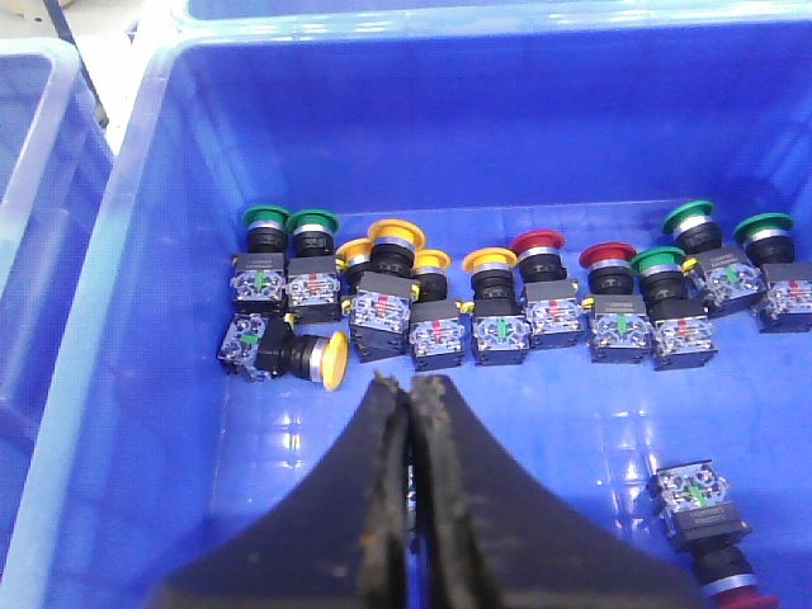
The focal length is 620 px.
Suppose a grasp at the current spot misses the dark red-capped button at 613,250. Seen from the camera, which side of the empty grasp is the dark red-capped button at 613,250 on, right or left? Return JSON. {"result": "right"}
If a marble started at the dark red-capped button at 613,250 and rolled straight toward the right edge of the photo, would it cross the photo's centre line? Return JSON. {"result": "no"}
